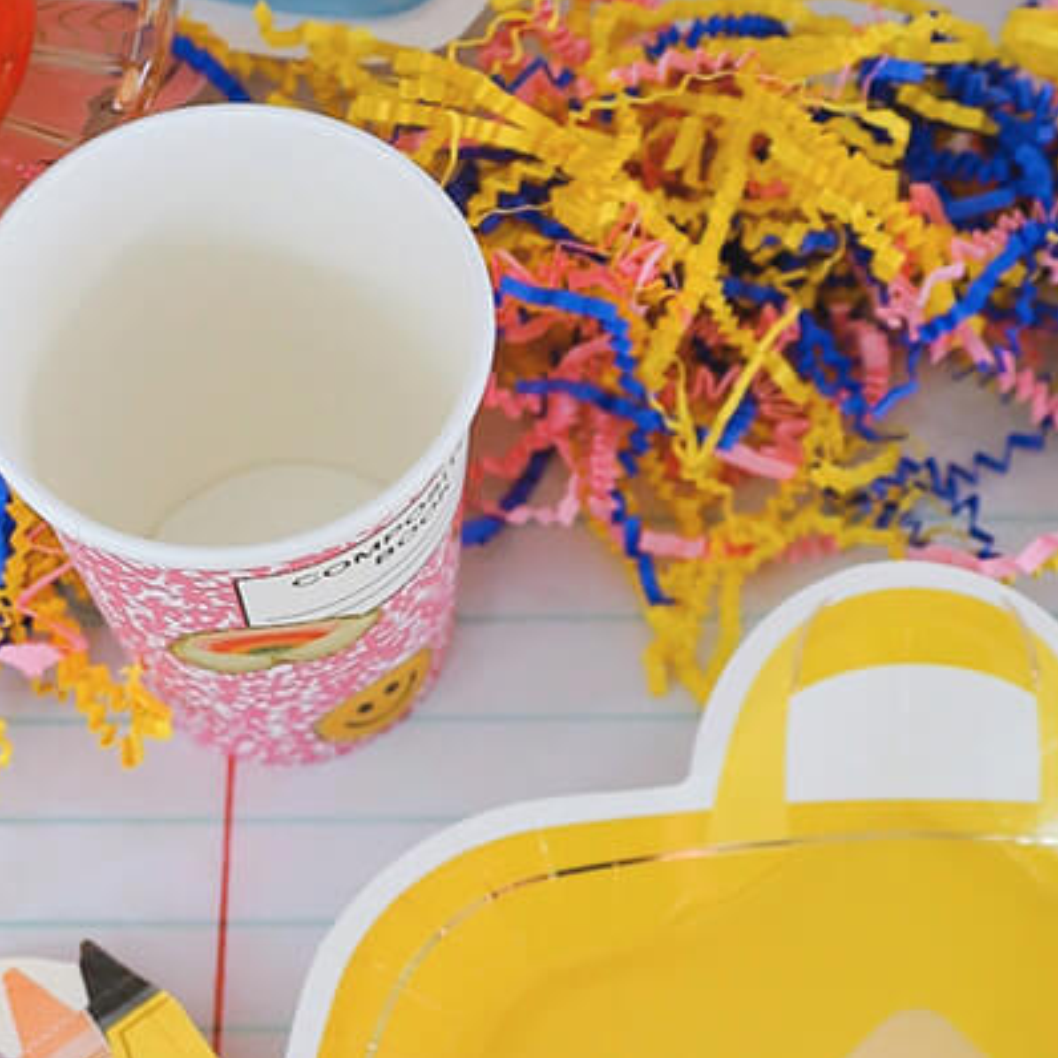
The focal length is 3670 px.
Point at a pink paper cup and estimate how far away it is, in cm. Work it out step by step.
Location: (243, 410)
Edges: (163, 123), (338, 753)
Size in the image = √((338 − 163)² + (753 − 123)²) = 654 px
Physical size ≈ 9.7 cm
Distance from the camera = focal length × physical size / size in the image = 3670 × 9.7 / 654 = 54.4 cm
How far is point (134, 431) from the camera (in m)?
0.56
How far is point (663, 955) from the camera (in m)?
0.56
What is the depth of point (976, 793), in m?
0.56
